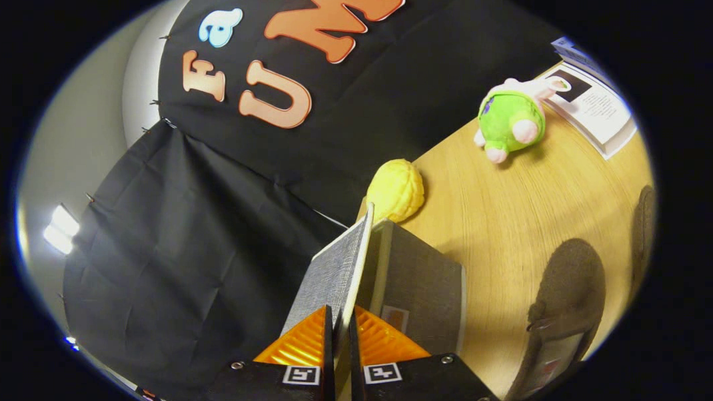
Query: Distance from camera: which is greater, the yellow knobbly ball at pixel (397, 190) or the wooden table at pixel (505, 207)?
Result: The yellow knobbly ball.
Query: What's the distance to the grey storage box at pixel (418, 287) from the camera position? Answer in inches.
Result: 8.2 in.
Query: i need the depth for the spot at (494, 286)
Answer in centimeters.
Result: 23.5 cm.
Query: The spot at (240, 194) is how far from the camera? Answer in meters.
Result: 0.909 m.
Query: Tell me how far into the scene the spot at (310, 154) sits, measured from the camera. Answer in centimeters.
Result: 87.8 cm.
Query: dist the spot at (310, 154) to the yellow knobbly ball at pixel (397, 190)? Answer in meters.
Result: 0.532 m.
